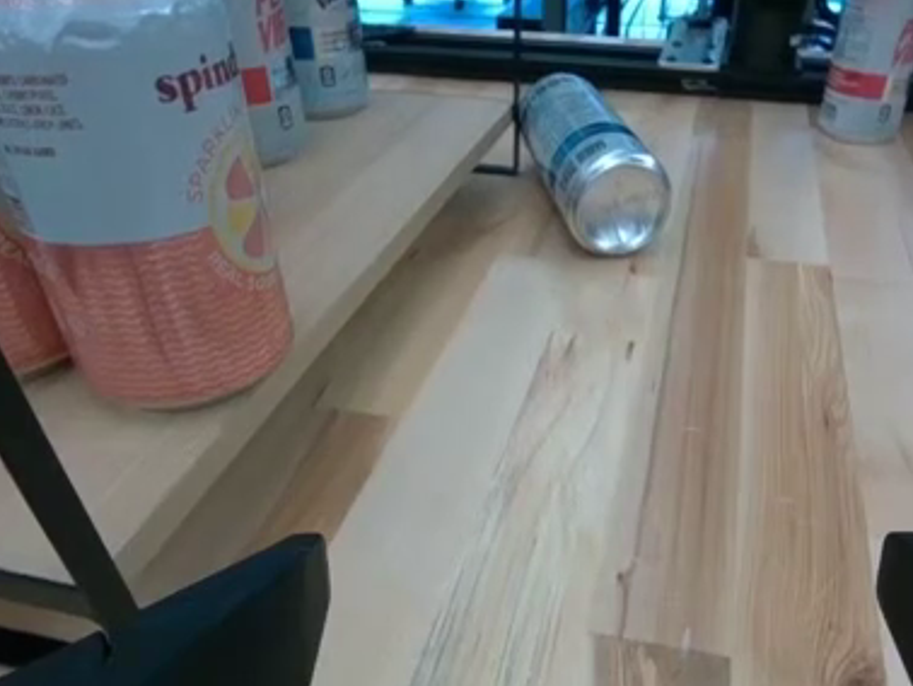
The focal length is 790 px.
<question>Does the fallen can measure less than 4 inches from side to side? Return a boolean.</question>
<answer>True</answer>
<question>The fallen can — depth? A rough figure will do. Answer in a sentence.</question>
<answer>The distance between the camera and the fallen can comes out to 16 inches.</answer>
